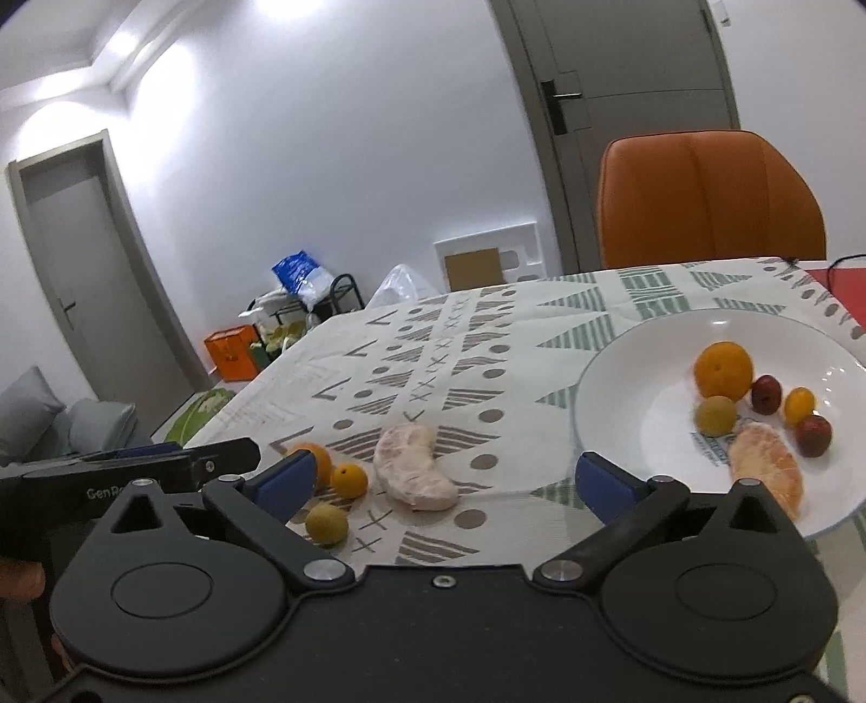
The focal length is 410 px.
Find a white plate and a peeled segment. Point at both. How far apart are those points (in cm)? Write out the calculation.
White plate: at (636, 399), depth: about 25.0 cm
Peeled segment: at (404, 462), depth: about 26.5 cm
Offset across the image: about 16.1 cm
Depth offset = 26.5 - 25.0 = 1.5 cm
Total distance = sqrt(offset across the image^2 + depth offset^2) = sqrt(16.1^2 + 1.5^2) = 16.2 cm
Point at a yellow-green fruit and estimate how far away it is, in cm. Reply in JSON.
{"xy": [717, 413], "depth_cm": 19.9}
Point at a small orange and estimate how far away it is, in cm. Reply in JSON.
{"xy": [723, 367], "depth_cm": 21.1}
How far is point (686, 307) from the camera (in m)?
0.34
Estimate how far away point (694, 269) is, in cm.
41.4
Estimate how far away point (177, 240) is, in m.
2.22
